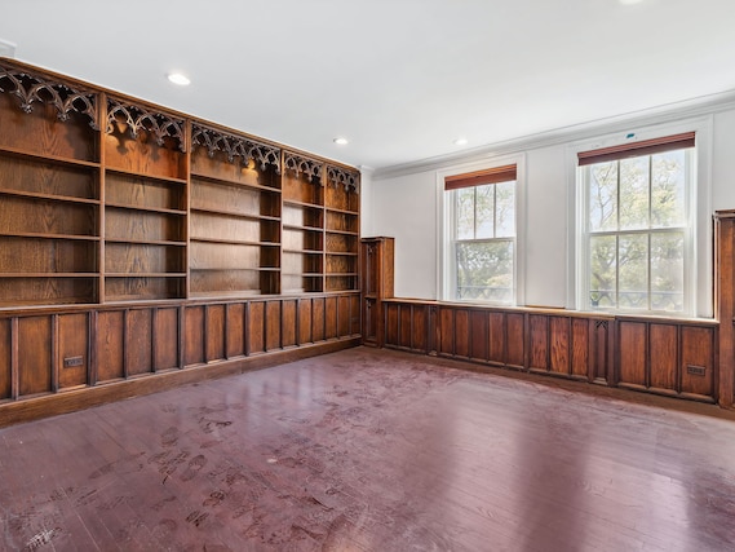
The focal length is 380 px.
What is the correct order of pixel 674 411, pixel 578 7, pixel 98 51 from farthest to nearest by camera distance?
pixel 674 411 > pixel 98 51 > pixel 578 7

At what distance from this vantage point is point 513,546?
1599 millimetres

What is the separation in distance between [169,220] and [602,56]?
13.6ft

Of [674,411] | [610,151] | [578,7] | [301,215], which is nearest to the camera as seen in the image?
[578,7]

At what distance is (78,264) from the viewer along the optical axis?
11.2 feet

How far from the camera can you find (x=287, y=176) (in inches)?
203

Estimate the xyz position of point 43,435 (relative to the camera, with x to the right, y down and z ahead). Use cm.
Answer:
(-228, 111, 266)

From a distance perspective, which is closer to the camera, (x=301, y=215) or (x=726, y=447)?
(x=726, y=447)

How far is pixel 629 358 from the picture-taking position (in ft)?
12.3

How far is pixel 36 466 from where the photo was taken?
2.23 metres

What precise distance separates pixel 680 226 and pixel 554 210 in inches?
45.2

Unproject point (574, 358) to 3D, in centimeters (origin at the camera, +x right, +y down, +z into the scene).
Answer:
(219, 88, 407)

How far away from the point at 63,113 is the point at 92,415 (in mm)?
2470

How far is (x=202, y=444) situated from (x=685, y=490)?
2813 millimetres

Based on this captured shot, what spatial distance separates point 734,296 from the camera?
3223 mm

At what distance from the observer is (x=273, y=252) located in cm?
495

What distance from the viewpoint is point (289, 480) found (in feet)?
6.91

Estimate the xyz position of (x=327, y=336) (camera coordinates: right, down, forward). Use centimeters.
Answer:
(-58, 88, 551)

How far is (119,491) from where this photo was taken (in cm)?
197

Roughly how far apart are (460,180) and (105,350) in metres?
4.52

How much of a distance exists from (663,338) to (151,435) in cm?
441

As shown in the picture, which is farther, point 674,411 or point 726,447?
point 674,411

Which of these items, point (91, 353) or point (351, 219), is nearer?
point (91, 353)
